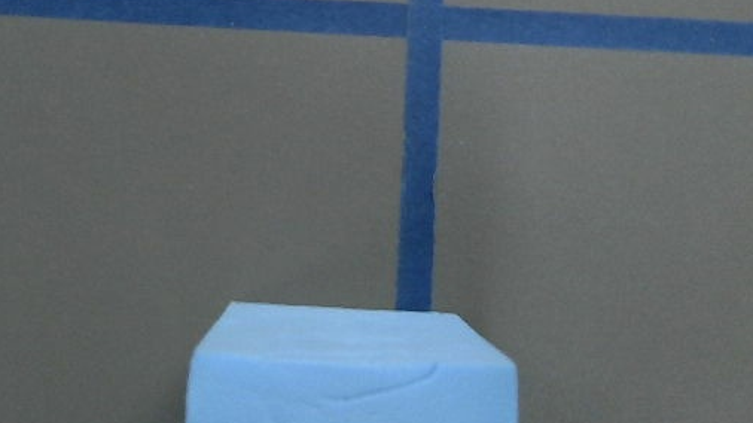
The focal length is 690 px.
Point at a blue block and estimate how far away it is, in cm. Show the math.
Pixel: (302, 392)
Endpoints: (188, 391), (515, 391)
Size in pixels = 515 − 188 = 327 px
Actual size ≈ 5.9 cm
Depth = focal length × actual size / size in pixels = 690 × 5.9 / 327 = 12.4 cm
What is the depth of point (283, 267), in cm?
18.8
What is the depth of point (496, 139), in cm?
19.2
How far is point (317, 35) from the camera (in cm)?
19.4
